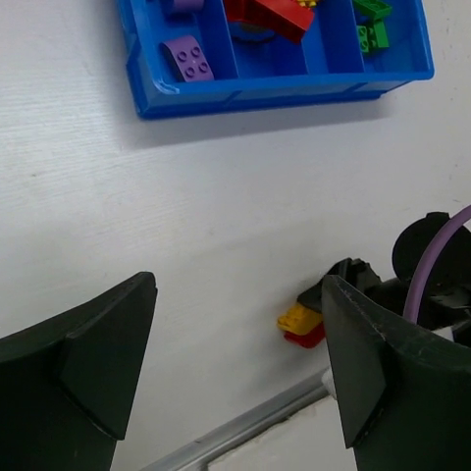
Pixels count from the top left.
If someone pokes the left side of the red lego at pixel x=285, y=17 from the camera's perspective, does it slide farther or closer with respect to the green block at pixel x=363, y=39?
closer

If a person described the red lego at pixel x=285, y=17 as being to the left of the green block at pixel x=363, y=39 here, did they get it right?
yes

